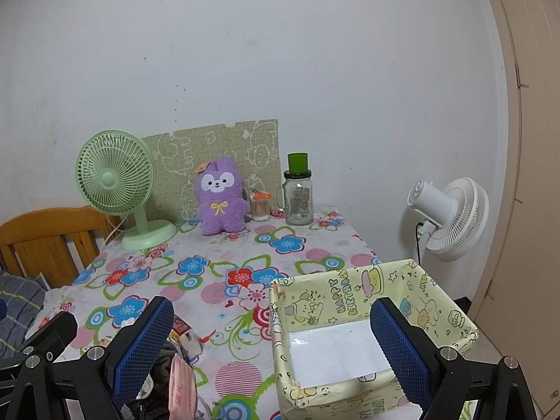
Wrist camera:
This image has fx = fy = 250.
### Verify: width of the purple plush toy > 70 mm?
Yes.

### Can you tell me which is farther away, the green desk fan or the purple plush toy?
The purple plush toy.

